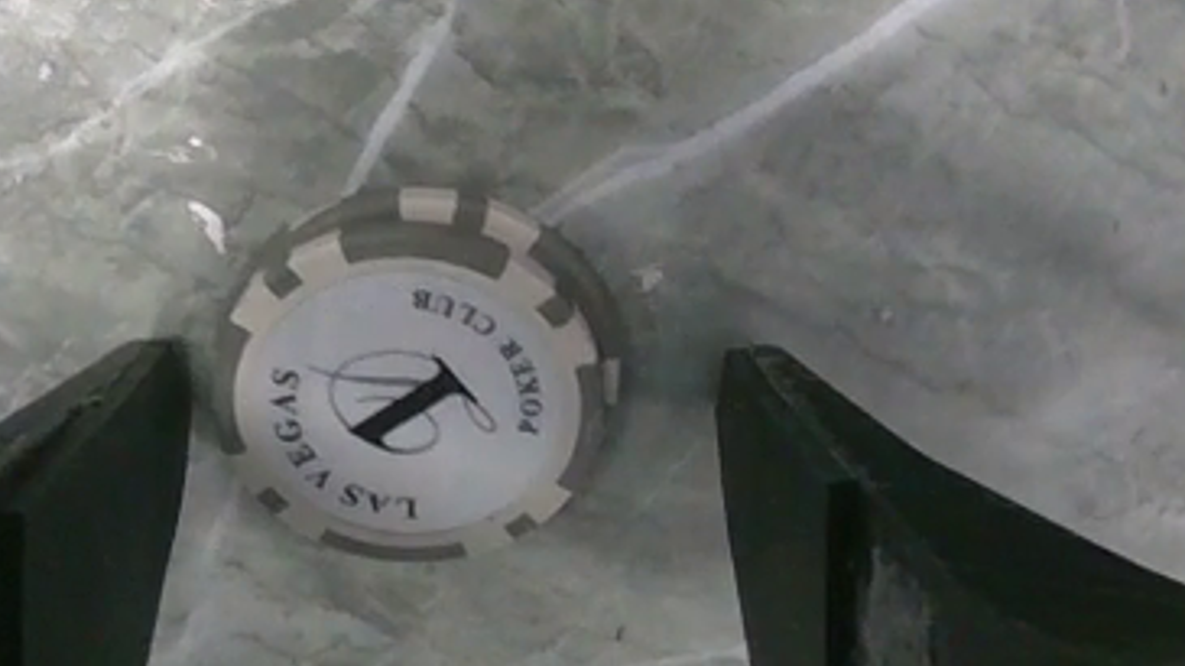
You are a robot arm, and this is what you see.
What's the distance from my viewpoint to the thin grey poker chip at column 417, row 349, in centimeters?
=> 14.4cm
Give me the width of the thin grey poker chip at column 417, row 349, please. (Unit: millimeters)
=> 42mm
